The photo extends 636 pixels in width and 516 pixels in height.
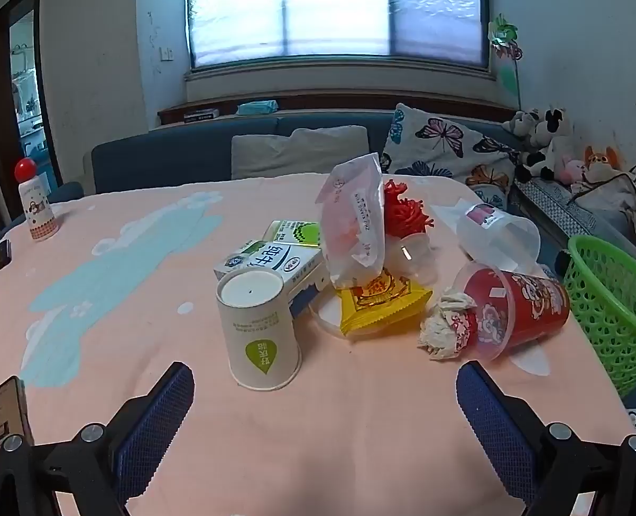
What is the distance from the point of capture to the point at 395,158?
124.5cm

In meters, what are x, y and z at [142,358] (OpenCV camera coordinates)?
(-0.175, 0.098, 0.279)

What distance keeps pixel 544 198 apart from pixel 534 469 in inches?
53.38

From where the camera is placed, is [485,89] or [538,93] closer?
[538,93]

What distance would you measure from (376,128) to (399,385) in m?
1.259

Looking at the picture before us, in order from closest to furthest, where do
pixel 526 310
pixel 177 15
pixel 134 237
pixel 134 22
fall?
pixel 526 310 → pixel 134 237 → pixel 134 22 → pixel 177 15

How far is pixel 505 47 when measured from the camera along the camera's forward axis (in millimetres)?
1126

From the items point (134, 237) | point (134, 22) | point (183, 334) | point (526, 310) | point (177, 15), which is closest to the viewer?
point (526, 310)

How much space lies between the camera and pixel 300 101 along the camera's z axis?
1.525 meters

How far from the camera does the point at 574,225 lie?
867 millimetres

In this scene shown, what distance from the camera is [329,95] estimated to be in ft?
4.944

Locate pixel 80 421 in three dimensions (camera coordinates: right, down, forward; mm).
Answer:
(-216, 144, 208)

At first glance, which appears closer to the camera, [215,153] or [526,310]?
[526,310]

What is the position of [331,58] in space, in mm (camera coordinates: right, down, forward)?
(78, -1243, 1757)

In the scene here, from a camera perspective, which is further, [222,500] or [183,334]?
[183,334]

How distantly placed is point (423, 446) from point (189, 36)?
8.107 ft

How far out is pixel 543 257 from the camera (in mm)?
947

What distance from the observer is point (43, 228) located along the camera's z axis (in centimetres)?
52.8

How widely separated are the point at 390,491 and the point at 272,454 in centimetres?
8.8

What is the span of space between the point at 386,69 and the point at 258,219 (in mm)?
1743

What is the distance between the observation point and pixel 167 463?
7.40 inches

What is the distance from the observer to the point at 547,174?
1.075m

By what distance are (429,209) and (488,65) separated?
1964 millimetres
